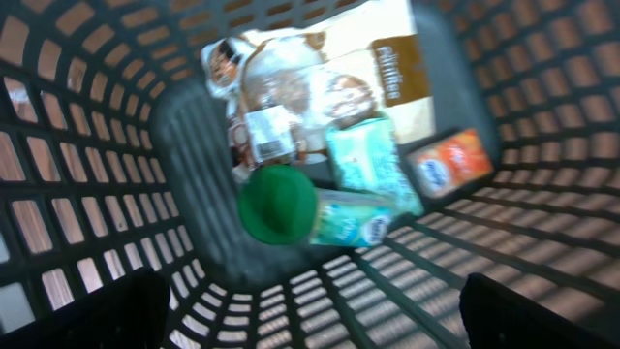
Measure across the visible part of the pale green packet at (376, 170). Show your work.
Real span: about 6.7 cm
Endpoints: (338, 185), (398, 162)
Apparent span = sqrt((398 - 338)^2 + (185 - 162)^2) = 64 px
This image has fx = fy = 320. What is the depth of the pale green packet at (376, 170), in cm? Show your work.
Depth = focal length * real span / apparent span = 320 * 6.7 / 64 = 33.5 cm
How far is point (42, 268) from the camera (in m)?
0.146
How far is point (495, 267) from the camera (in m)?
0.200
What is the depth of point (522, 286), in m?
0.172
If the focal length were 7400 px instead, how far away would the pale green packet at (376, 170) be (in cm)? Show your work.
Depth = focal length * real span / apparent span = 7400 * 6.7 / 64 = 774.7 cm
